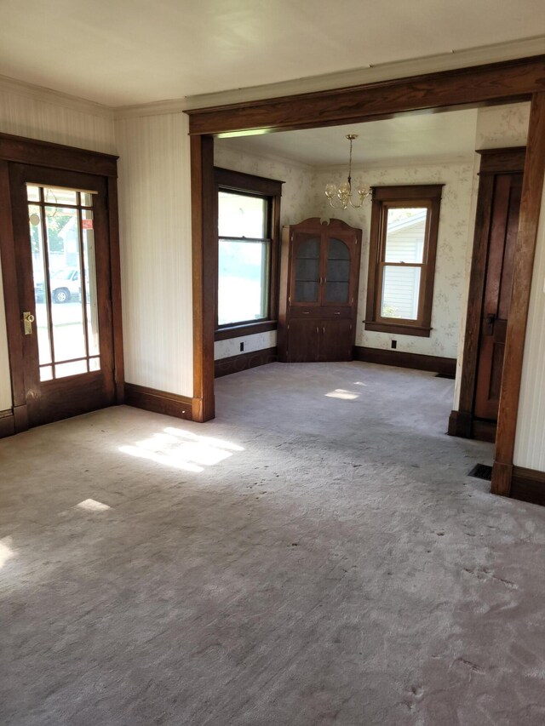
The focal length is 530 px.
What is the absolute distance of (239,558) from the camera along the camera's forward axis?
9.11 ft

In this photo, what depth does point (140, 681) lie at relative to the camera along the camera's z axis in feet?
6.49

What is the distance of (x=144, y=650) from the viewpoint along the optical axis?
6.98ft

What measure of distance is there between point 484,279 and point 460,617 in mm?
2994

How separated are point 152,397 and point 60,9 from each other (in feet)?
10.7

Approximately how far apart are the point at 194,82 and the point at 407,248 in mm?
4368

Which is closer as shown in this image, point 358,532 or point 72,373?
point 358,532

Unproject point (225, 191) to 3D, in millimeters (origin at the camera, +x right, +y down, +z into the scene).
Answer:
(-583, -2123, 6523)

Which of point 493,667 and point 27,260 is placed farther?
point 27,260

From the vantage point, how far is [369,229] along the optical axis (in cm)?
773

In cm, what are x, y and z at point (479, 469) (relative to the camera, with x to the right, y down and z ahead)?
(157, 81, 402)

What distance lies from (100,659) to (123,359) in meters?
3.60

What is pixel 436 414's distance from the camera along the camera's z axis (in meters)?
5.37

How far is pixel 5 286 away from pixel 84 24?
211 cm

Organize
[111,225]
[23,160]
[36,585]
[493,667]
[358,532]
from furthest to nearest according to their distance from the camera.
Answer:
[111,225], [23,160], [358,532], [36,585], [493,667]

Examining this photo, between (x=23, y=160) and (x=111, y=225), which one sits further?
(x=111, y=225)

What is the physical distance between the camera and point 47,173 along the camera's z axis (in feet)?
14.6

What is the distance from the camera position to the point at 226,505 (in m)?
3.33

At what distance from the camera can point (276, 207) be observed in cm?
735

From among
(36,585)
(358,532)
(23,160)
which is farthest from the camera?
(23,160)

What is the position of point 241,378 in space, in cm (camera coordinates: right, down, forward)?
(-40, 20, 675)

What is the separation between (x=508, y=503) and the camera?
347 centimetres

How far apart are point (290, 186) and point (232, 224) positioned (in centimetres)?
139
